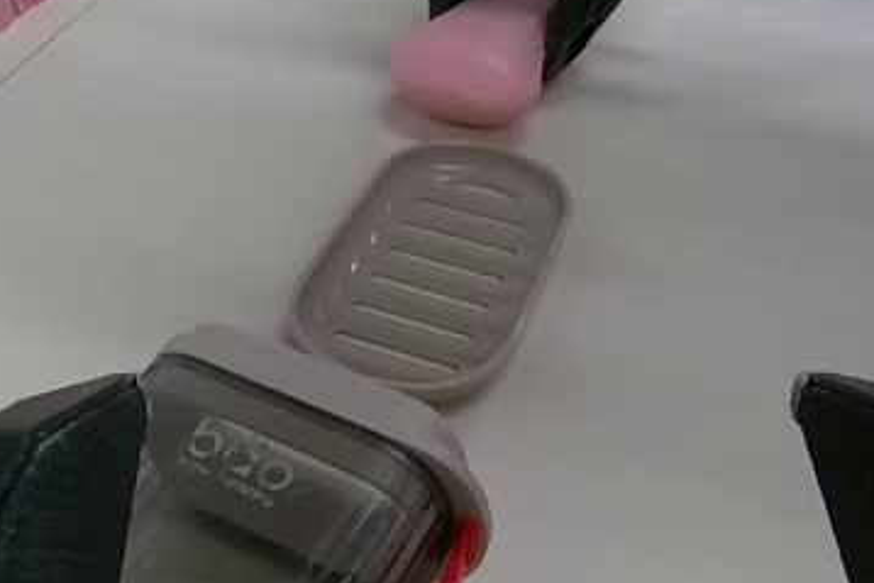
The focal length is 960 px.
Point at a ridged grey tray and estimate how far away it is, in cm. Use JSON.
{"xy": [435, 254], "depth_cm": 27.2}
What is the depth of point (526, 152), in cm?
31.4
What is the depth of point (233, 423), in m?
0.185
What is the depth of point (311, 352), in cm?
24.4
